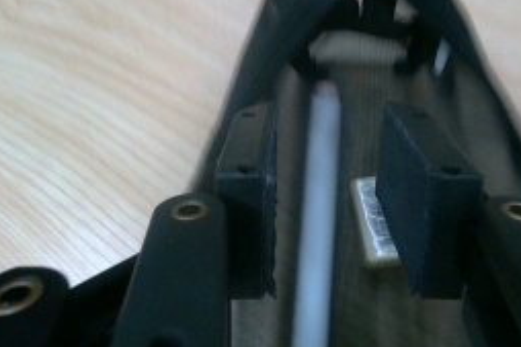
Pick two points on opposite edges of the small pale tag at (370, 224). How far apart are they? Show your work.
Physical size ≈ 3.5 cm
Opposite edges: (357, 179), (383, 265)
Size in the image = √((383 − 357)² + (265 − 179)²) = 90 px
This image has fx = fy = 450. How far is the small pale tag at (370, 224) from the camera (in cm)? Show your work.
Distance = focal length × physical size ÷ size in the image = 450 × 3.5 ÷ 90 = 17.5 cm
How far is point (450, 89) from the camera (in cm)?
19.4
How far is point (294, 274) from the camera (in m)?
0.17
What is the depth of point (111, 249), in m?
0.19
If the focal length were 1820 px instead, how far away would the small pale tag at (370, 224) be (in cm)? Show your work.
Distance = focal length × physical size ÷ size in the image = 1820 × 3.5 ÷ 90 = 70.8 cm
